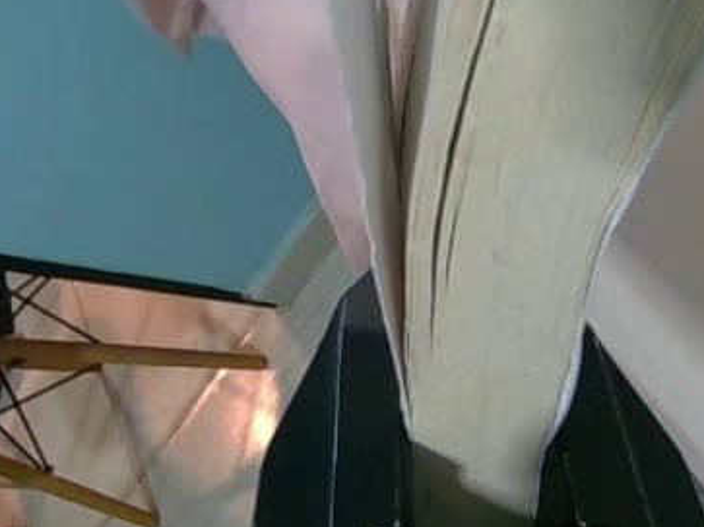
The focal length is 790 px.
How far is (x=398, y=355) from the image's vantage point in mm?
69

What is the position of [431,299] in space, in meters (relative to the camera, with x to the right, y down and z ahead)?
(0.007, 0.003, 0.065)

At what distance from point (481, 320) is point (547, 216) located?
1.0 centimetres

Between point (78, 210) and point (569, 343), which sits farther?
point (78, 210)

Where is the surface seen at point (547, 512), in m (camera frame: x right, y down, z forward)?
(0.017, 0.022, 0.071)

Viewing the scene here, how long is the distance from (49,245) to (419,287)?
0.94 m

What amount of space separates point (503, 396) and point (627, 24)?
0.03 metres

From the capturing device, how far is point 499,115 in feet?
0.20

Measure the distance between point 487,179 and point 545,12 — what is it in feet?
0.04

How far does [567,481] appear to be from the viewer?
0.223ft

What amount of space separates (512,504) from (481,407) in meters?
0.01

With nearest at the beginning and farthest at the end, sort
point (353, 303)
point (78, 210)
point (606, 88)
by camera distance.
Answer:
1. point (606, 88)
2. point (353, 303)
3. point (78, 210)

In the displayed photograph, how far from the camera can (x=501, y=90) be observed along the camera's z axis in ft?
0.20

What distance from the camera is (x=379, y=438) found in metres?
0.07

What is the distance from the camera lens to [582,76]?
0.06 m

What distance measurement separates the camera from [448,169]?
6.2 cm

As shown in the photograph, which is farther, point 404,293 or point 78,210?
point 78,210

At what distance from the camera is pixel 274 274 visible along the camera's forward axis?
1.14 meters

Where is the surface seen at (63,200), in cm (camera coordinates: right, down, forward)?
(-32.6, -7.3, 89.9)

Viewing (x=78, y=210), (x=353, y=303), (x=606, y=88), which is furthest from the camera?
(x=78, y=210)

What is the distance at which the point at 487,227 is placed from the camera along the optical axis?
63 mm
